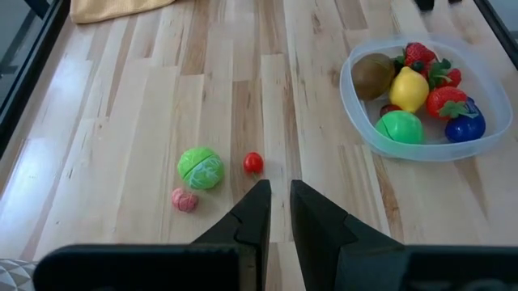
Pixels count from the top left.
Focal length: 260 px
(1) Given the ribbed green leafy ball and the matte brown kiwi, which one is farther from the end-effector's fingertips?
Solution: The matte brown kiwi
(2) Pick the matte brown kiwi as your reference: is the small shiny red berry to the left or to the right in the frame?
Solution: Left
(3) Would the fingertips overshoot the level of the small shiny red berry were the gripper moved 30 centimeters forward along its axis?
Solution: Yes
